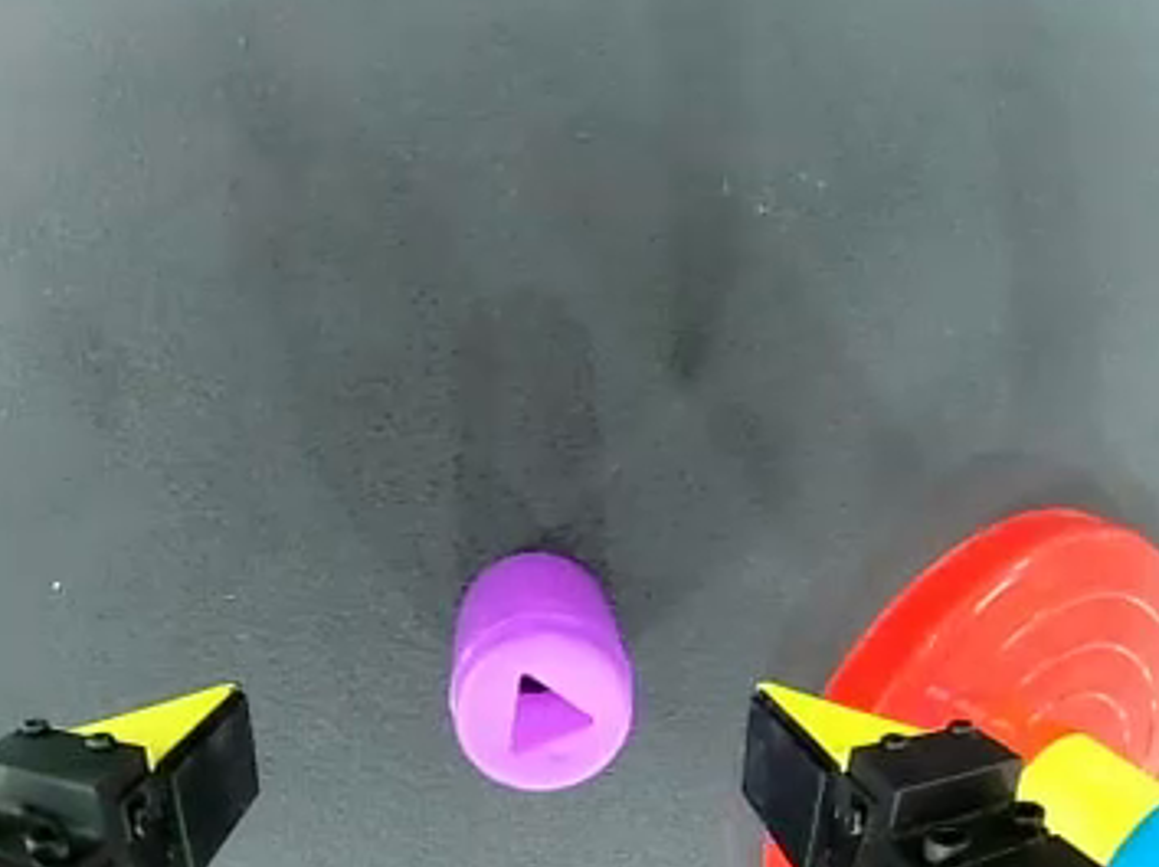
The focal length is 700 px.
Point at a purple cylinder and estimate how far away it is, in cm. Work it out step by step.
Position in the image: (538, 669)
Edge pixels: (450, 672), (633, 672)
Apparent size = 633 - 450 = 183 px
Physical size ≈ 3.0 cm
Depth = focal length × physical size / apparent size = 700 × 3.0 / 183 = 11.5 cm
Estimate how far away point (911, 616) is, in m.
0.151
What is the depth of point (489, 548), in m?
0.157
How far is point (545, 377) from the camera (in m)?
0.155
